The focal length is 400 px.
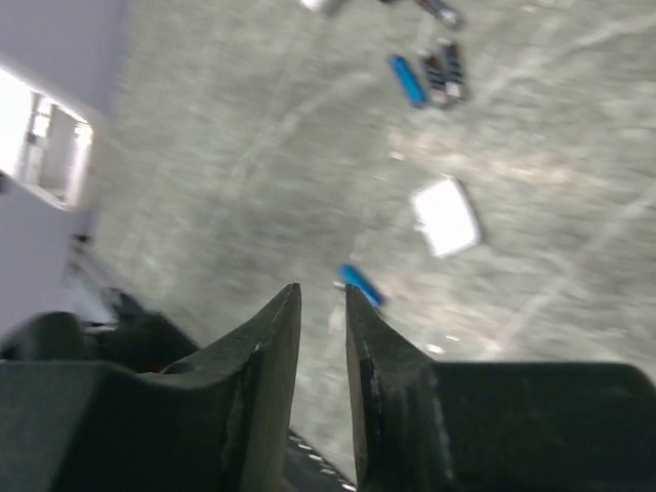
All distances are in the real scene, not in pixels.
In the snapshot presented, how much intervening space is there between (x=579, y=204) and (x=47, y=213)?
721 millimetres

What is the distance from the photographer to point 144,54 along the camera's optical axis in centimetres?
55.4

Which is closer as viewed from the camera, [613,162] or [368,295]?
[613,162]

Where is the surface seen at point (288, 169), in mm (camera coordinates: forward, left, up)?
(373, 43, 68)

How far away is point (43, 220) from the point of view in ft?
2.072

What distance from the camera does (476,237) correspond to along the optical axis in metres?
0.262

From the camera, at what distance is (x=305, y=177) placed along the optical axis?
0.360m

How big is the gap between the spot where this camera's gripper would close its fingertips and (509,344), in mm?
158

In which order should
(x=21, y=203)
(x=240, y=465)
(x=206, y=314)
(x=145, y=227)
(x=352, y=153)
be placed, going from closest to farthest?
1. (x=240, y=465)
2. (x=352, y=153)
3. (x=206, y=314)
4. (x=145, y=227)
5. (x=21, y=203)

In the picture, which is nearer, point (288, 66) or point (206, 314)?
point (288, 66)

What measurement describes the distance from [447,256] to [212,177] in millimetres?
284

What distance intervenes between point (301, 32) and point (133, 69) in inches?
13.11

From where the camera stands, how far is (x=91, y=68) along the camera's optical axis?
1.993 feet

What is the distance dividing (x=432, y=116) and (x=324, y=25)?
143mm

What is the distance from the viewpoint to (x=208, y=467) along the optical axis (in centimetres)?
6.2

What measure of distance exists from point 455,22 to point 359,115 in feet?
0.311

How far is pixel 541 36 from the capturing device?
0.243 meters

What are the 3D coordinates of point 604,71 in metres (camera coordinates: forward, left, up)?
(0.223, -0.150, 0.096)

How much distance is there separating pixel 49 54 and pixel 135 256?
12.44 inches

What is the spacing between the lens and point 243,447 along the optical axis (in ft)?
0.240

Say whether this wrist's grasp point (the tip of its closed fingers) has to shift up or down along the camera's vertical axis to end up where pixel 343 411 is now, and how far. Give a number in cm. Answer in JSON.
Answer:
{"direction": "down", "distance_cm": 11.8}

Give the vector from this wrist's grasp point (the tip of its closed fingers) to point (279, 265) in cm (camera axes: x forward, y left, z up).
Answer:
(22.8, 4.7, -0.2)

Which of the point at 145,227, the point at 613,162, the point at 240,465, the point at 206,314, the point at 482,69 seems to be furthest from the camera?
the point at 145,227

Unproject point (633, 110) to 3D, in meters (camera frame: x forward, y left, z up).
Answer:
(0.214, -0.160, 0.072)

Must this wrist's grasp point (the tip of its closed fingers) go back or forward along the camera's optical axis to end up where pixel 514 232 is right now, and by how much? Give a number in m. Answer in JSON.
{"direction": "forward", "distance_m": 0.101}

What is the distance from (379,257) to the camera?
310 mm

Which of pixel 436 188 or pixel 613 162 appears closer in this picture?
pixel 613 162
